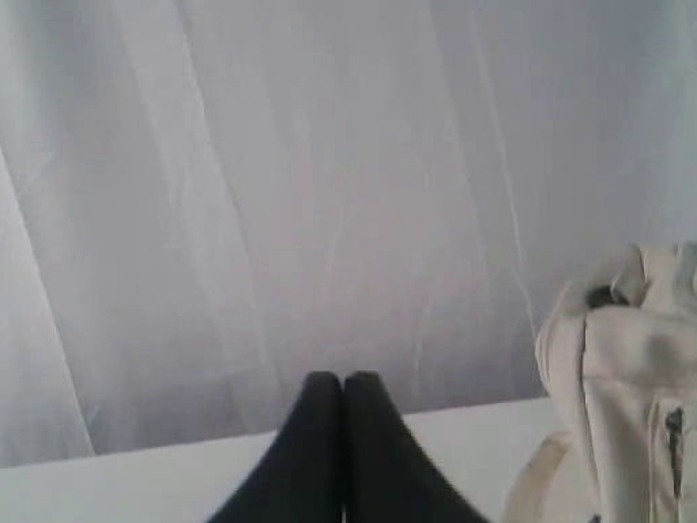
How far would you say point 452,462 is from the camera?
0.626 m

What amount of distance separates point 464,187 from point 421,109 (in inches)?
3.76

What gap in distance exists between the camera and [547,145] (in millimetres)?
704

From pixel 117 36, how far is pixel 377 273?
1.225 ft

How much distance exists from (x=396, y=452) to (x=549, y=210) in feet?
2.211

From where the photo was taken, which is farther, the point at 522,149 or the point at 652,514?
the point at 522,149

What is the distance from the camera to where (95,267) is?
76.9 cm

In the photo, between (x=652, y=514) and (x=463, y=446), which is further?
(x=463, y=446)

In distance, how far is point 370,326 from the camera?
2.523 feet

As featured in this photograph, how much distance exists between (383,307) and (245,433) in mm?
234

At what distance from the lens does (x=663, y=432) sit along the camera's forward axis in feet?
1.138

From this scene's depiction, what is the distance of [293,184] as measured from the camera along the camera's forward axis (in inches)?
28.59

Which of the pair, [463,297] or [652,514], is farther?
[463,297]

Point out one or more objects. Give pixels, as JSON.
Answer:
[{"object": "bag", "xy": [674, 394]}]

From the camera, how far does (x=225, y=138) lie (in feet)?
2.346

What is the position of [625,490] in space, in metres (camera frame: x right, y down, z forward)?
(0.139, 0.115, 0.348)

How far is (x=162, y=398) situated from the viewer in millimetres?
814

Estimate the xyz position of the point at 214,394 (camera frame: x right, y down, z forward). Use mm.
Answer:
(-161, 159, 808)
